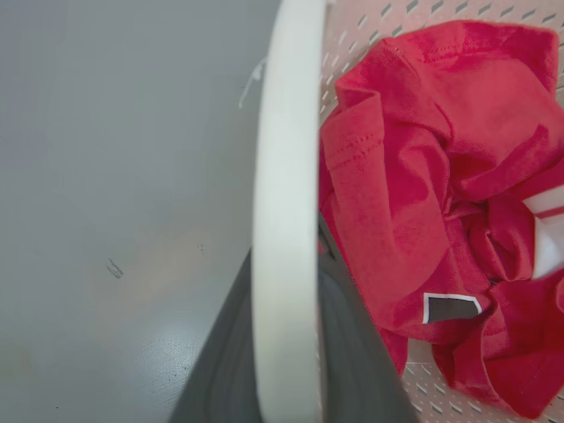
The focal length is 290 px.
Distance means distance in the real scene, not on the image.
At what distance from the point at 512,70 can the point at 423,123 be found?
59 millimetres

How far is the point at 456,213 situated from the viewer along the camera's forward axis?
0.520 ft

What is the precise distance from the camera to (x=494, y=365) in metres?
0.156

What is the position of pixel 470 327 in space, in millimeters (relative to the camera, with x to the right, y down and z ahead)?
(102, 63, 153)

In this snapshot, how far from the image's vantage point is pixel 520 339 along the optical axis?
15.4 centimetres

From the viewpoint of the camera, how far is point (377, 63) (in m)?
0.115

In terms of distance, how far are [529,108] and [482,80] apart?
0.081ft

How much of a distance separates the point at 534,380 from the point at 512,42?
16.7cm

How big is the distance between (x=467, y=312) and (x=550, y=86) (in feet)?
0.391

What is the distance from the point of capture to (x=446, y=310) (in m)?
0.144

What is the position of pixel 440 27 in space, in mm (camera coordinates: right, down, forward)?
(70, -82, 122)

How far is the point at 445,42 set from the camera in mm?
125

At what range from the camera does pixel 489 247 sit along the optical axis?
6.11 inches

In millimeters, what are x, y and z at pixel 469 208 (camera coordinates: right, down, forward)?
(105, -2, 158)

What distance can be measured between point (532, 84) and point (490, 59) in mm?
22

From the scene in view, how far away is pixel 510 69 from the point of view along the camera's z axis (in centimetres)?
12.4

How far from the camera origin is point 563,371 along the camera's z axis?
0.426 feet
